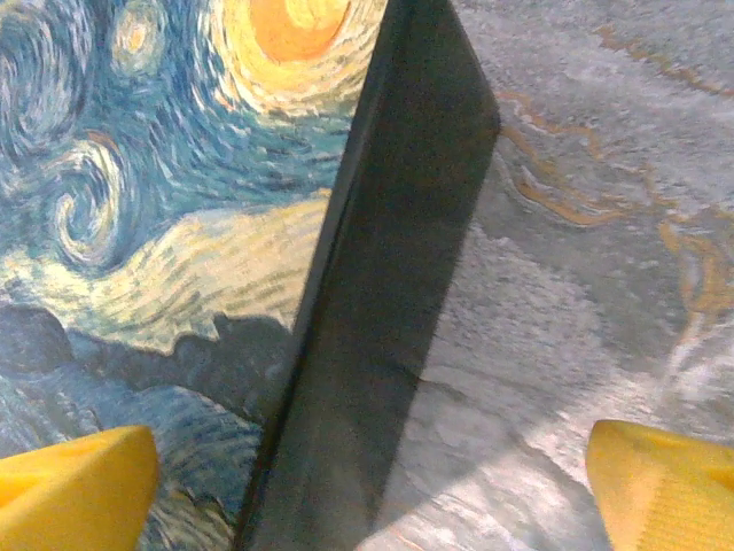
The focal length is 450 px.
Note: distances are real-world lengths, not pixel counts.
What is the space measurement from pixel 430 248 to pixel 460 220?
0.03m

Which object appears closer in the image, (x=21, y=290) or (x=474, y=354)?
(x=21, y=290)

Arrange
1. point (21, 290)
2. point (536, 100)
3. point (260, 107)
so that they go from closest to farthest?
point (260, 107)
point (21, 290)
point (536, 100)

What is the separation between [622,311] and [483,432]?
5.8 cm

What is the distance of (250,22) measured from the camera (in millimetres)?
92

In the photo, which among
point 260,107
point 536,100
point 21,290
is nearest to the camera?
point 260,107

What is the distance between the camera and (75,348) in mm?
111

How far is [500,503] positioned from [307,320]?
0.352ft

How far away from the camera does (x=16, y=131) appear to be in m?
0.13

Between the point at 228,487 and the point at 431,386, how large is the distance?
88 mm

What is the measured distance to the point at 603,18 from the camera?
141mm

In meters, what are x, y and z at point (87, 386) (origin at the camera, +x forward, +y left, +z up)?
(0.108, 0.068, -0.027)

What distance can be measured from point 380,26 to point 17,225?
0.381 feet

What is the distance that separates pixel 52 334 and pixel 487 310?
0.420 ft

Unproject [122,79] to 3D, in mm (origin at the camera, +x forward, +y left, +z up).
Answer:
(110, 61, 48)

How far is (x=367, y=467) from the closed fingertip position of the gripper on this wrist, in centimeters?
5.3

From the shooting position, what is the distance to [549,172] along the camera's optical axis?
0.14 metres

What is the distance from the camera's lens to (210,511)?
0.09m

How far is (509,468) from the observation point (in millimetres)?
145

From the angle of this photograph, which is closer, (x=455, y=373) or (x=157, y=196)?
(x=157, y=196)

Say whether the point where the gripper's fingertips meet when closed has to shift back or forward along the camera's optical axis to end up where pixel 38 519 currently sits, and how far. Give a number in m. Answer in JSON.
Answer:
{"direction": "back", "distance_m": 0.030}

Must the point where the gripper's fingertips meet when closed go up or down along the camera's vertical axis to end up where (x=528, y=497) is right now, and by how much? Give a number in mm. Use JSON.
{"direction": "down", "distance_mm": 35}

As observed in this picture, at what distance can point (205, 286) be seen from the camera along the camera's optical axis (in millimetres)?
93

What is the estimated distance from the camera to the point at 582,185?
141 millimetres

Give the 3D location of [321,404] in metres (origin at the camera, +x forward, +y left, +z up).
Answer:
(0.094, 0.010, -0.027)

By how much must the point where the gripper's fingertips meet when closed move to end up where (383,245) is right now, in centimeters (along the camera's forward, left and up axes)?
(0.6, -0.2, 4.2)

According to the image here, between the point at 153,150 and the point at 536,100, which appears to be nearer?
the point at 153,150
